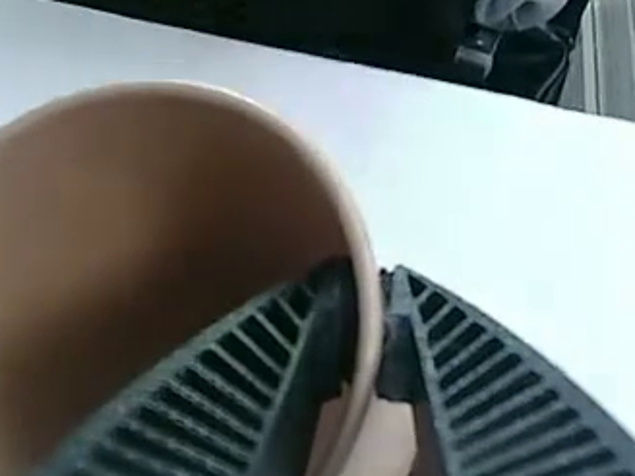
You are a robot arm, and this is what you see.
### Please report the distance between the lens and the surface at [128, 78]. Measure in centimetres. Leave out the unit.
48.4

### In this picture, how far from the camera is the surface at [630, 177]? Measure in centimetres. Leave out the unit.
47.9

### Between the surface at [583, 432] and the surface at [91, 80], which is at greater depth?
surface at [91, 80]

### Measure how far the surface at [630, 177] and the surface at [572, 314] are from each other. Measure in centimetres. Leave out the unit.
10.2

